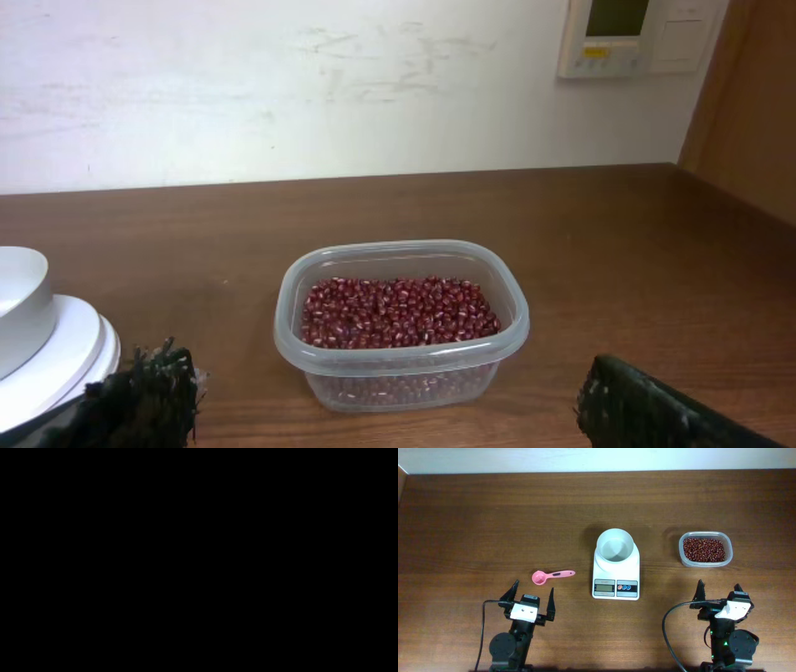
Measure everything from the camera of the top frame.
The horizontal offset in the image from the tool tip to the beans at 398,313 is 2 millimetres right.
